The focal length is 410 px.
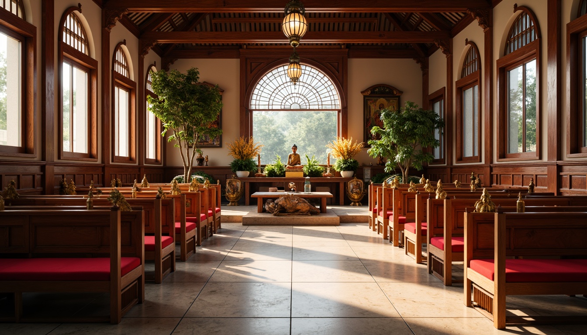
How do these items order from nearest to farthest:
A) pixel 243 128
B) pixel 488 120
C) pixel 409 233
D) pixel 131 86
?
pixel 409 233 → pixel 488 120 → pixel 131 86 → pixel 243 128

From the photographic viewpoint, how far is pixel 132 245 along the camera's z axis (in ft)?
11.5

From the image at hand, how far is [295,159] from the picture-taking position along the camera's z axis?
39.7 ft

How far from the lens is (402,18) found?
38.7ft

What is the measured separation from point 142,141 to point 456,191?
7670 millimetres

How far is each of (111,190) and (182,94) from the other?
345 centimetres

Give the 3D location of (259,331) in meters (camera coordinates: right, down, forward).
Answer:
(-0.24, 1.14, 2.89)

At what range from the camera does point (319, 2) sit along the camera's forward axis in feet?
27.8

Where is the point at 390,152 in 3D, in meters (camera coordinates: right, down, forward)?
(2.43, -0.39, 10.43)

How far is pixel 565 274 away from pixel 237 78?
10949 millimetres

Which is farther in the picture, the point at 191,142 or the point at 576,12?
the point at 191,142

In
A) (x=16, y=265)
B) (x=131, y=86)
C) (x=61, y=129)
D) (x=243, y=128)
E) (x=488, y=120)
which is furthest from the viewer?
(x=243, y=128)

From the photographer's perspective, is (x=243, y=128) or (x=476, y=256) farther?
(x=243, y=128)

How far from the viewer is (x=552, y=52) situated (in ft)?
20.4

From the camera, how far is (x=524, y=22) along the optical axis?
23.8 ft

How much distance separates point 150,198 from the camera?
14.7 ft

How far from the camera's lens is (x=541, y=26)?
6586 millimetres

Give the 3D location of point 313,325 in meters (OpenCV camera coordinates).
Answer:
(0.14, 1.14, 2.98)

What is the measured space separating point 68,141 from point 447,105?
28.1 feet

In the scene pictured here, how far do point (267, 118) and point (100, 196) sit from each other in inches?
342

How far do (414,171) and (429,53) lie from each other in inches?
137

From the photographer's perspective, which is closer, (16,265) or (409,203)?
(16,265)

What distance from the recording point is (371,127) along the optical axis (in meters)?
12.5
